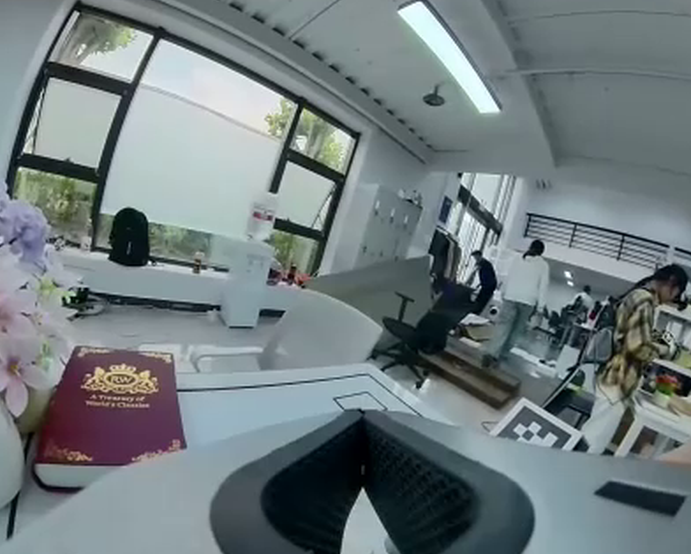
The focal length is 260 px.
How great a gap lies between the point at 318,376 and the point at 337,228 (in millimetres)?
3057

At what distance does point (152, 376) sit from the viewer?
322 mm

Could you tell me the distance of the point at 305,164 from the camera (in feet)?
10.379

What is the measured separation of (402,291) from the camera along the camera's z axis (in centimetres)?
329.8

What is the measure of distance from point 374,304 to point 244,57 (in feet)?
9.761

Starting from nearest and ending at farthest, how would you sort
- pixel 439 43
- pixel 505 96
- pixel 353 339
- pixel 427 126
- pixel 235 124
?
pixel 353 339 → pixel 439 43 → pixel 505 96 → pixel 235 124 → pixel 427 126

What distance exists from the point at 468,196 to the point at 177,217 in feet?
14.419

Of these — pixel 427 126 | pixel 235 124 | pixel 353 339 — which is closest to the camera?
pixel 353 339

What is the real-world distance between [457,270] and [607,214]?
3.020 meters

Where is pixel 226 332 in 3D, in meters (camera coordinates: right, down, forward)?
(-1.117, 0.517, 2.376)

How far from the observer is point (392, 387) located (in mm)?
613

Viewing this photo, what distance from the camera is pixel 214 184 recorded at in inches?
102.71

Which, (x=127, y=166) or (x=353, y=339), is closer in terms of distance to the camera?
(x=353, y=339)

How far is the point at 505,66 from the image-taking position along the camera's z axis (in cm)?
164.9

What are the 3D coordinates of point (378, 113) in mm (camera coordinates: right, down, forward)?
(395, -2083, 3082)

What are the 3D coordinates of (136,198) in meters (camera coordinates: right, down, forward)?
(-2.013, -0.756, 2.178)

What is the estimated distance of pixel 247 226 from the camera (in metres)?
2.395

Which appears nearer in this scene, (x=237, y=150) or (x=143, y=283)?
(x=143, y=283)

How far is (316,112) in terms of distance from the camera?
297.4 centimetres

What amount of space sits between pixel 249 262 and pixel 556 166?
3.565 meters

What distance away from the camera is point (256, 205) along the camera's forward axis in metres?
2.358

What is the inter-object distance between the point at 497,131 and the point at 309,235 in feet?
8.837

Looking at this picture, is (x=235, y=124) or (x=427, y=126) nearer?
(x=235, y=124)
